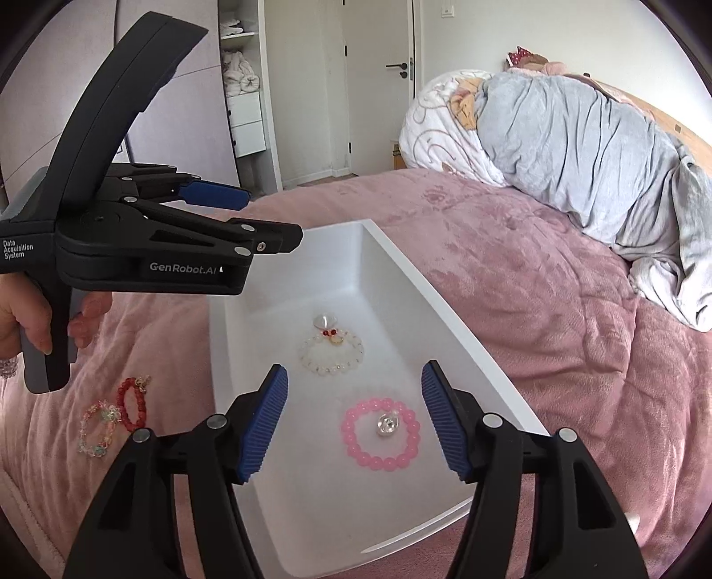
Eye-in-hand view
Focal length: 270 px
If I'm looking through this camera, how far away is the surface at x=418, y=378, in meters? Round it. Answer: 0.25 m
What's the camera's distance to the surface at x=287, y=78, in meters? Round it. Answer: 1.60 m
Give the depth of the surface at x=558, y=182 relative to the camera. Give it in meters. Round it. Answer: 0.50 m
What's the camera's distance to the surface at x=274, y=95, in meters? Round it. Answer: 1.64 m
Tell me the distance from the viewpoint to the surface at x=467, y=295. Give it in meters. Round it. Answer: 0.36 m
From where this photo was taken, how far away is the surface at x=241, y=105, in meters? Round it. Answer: 1.21 m
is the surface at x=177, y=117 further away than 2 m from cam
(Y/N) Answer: N
